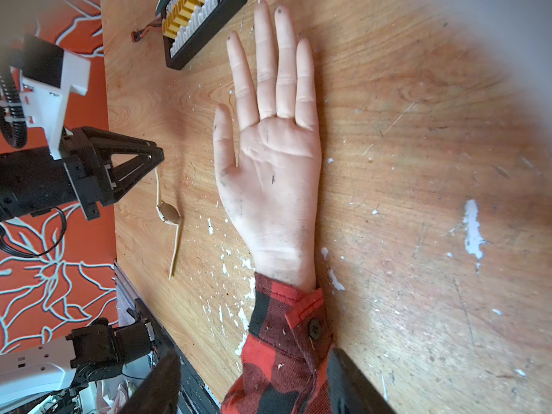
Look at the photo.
**Question:** How far from the camera would you say the watch near (166, 213) is (inches)?
**Answer:** ~15.4in

**Question:** gripper to the watch near (166, 213): go left or go right?
**Answer:** Left

